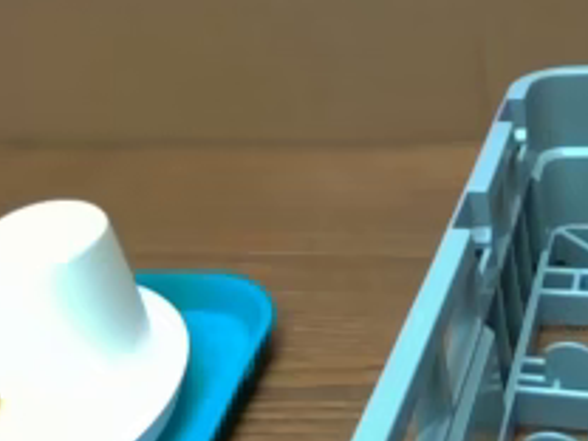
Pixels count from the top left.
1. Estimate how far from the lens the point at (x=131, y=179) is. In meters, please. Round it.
about 0.68 m
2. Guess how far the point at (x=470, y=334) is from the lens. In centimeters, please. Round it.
about 31 cm
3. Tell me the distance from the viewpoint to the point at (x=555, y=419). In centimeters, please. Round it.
about 36 cm
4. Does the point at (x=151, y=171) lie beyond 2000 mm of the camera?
nope
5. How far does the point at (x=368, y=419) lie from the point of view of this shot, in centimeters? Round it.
about 24 cm
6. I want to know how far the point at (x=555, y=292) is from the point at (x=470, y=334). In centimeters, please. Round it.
about 12 cm
